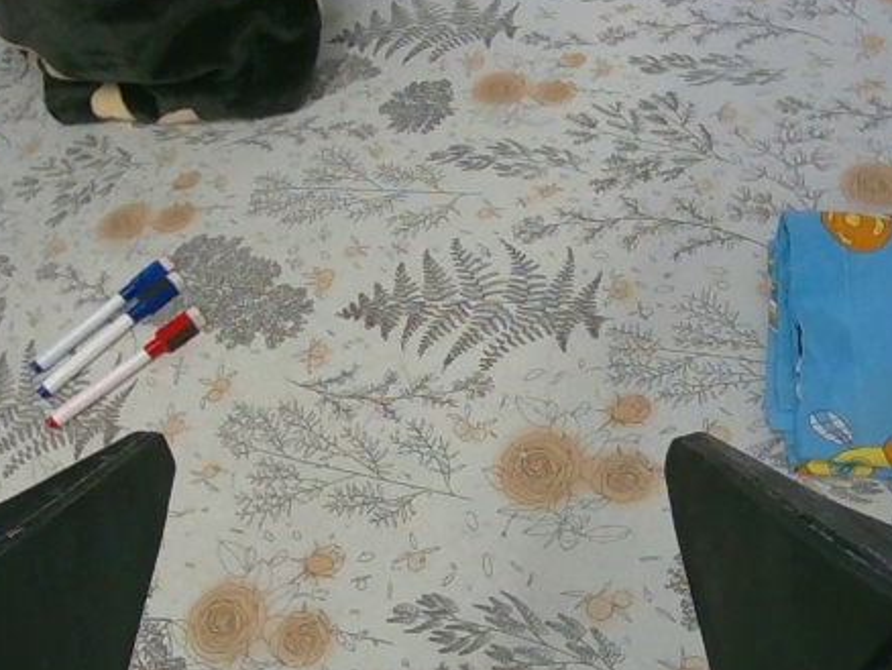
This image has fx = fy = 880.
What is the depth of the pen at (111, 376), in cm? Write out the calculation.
Physical size ~ 11.0 cm
Edges: (47, 420), (203, 316)
Size in pixels = sqrt((203 - 47)**2 + (420 - 316)**2) = 187 px
Depth = focal length * physical size / size in pixels = 880 * 11.0 / 187 = 51.8 cm
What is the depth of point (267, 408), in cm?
50.3
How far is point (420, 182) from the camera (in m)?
0.595
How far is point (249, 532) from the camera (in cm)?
45.5
